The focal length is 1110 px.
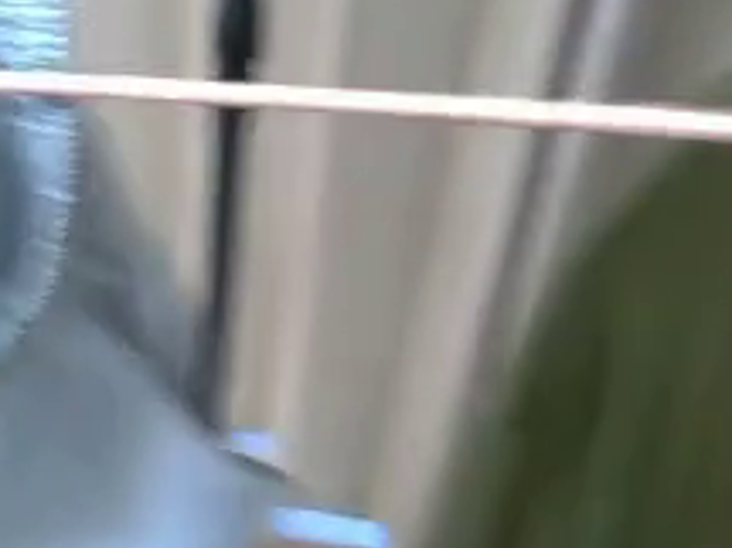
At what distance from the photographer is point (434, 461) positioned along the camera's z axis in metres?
1.052

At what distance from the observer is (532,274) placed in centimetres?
86.8

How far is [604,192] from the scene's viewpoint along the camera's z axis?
808mm

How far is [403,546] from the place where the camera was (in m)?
1.172
